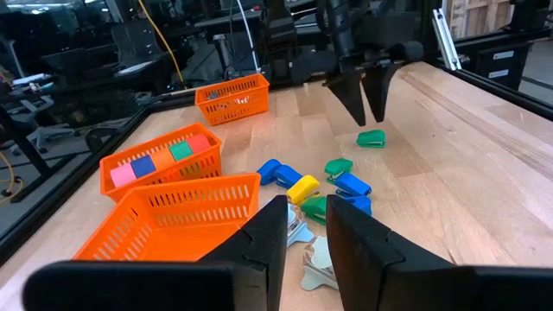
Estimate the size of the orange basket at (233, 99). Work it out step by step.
Actual size ≈ 14.4 cm
Opposite edges: (200, 108), (268, 90)
Apparent size = √((268 − 200)² + (108 − 90)²) = 70 px
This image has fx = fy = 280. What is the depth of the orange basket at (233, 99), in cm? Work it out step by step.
Depth = focal length × actual size ÷ apparent size = 280 × 14.4 ÷ 70 = 57.6 cm
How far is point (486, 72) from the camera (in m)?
0.72
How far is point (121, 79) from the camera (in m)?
2.08
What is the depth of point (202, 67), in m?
2.82
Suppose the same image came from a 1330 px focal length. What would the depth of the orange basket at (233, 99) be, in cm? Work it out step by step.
Depth = focal length × actual size ÷ apparent size = 1330 × 14.4 ÷ 70 = 273.6 cm
